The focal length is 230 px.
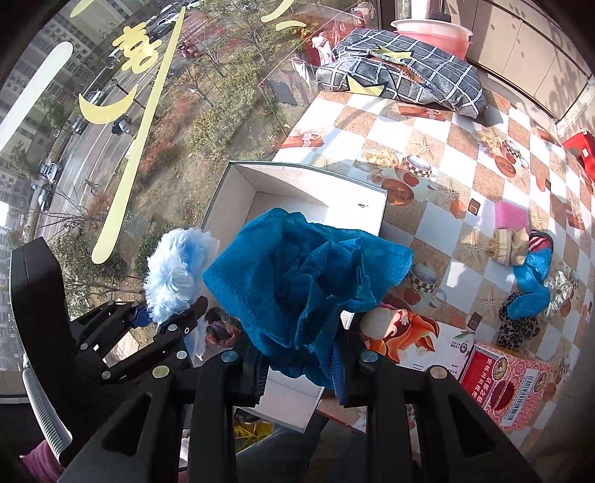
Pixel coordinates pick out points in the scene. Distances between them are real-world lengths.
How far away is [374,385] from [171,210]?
1753 millimetres

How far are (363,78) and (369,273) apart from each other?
39.4 centimetres

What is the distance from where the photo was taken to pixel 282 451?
0.315 meters

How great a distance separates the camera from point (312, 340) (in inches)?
3.37

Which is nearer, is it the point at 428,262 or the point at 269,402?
the point at 269,402

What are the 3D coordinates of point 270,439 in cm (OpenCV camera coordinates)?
(-5.9, 37.5, 35.0)

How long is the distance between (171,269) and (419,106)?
1.547 feet

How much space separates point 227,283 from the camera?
8.0 centimetres

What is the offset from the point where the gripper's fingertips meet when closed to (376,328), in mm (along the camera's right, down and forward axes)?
(84, 46, 105)

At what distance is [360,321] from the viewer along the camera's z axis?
0.791ft

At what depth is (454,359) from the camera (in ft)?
0.667

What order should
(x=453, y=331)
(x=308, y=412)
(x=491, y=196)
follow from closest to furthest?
1. (x=453, y=331)
2. (x=308, y=412)
3. (x=491, y=196)

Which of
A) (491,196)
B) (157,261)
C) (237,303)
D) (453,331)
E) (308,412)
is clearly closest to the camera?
(237,303)

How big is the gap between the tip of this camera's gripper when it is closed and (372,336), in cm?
14.1

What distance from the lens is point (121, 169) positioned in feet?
0.766

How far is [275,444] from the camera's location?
33.2 cm

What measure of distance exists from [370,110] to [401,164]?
0.129m

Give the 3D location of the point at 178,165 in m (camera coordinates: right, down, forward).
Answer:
(-0.936, -0.686, 1.498)

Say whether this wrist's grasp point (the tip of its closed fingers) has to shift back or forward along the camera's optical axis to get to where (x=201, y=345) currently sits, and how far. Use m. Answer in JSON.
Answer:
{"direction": "forward", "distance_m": 0.047}

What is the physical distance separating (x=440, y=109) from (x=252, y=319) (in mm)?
485

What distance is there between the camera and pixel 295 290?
0.288 feet

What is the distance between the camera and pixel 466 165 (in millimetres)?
293

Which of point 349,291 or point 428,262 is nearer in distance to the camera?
point 349,291

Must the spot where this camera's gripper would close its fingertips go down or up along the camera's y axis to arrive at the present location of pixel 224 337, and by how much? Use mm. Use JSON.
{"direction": "down", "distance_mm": 69}

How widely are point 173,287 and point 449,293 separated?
33.0 cm

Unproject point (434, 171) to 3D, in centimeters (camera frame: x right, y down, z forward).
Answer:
(21.7, -13.3, 30.6)

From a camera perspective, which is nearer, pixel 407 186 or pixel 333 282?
pixel 333 282
